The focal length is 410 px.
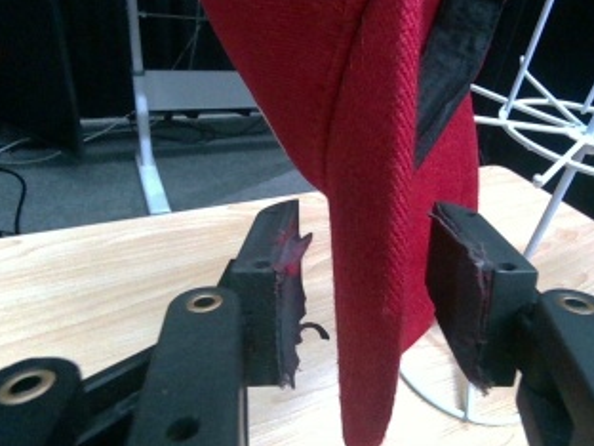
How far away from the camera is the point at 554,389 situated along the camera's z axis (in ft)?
0.210

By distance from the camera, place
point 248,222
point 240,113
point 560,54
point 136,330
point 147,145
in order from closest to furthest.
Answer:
1. point 136,330
2. point 248,222
3. point 560,54
4. point 147,145
5. point 240,113

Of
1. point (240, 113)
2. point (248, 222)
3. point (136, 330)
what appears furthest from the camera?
point (240, 113)

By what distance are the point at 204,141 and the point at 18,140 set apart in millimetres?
739

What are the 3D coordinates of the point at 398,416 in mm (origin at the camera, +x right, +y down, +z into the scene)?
(73, 138, 290)

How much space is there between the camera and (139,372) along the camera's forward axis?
6.8 cm

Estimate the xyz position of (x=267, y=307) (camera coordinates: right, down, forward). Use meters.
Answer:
(-0.005, 0.015, 0.076)

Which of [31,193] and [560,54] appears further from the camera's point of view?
[31,193]

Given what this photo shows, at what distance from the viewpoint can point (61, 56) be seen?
50.58 inches

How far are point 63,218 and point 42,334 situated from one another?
48.58 inches

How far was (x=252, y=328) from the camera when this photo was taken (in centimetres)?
7.7

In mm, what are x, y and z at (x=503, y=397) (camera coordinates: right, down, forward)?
(162, 136, 310)

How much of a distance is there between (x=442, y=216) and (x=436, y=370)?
27.1 centimetres

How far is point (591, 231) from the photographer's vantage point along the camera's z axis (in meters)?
0.537

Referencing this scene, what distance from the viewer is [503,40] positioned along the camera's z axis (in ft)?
4.377

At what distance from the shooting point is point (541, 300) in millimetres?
68

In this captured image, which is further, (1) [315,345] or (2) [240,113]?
(2) [240,113]

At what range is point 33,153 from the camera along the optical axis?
171.9 centimetres

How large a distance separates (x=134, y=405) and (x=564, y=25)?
60.24 inches

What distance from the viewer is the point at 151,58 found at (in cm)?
170.5

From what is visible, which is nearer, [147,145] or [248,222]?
[248,222]

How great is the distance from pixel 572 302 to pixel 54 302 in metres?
0.371

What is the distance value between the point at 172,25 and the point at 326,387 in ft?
5.594
